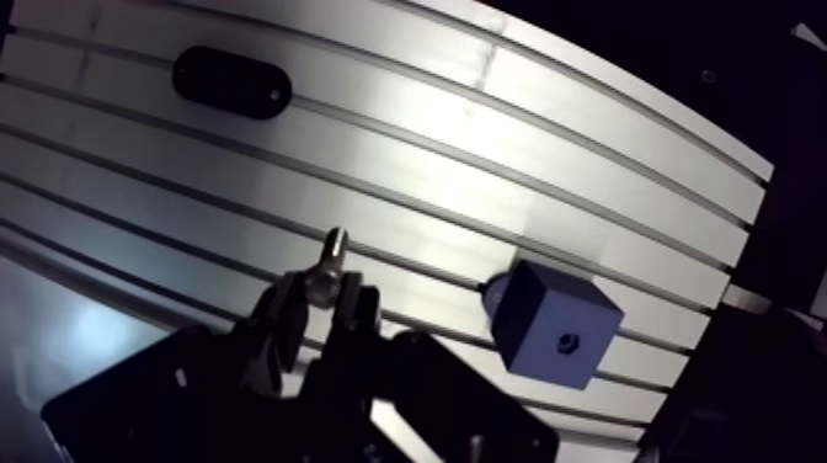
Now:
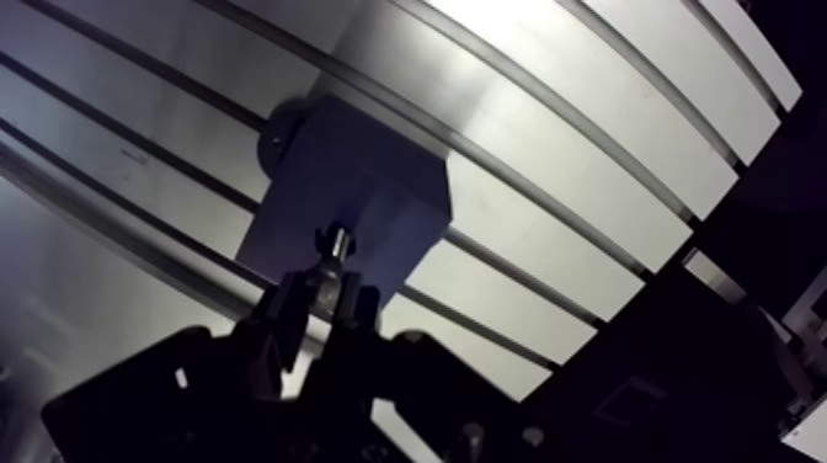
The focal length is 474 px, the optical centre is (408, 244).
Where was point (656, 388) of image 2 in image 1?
[717, 412]
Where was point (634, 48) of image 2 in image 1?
[674, 182]
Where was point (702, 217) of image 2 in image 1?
[733, 265]
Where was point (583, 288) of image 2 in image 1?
[674, 332]
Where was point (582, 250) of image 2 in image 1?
[669, 309]
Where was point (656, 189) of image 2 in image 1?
[701, 258]
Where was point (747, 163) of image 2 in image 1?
[752, 223]
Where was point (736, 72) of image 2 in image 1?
[731, 172]
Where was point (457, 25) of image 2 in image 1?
[581, 199]
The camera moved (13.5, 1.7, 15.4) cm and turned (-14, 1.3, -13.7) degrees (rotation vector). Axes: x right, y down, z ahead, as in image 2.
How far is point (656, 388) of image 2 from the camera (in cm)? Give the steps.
Match in image 1: (717, 412)
Lens distortion: too large to triangulate
Depth: about 173.3 cm
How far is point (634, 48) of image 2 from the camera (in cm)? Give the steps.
Match in image 1: (674, 182)
Lens distortion: too large to triangulate
Depth: about 22.5 cm
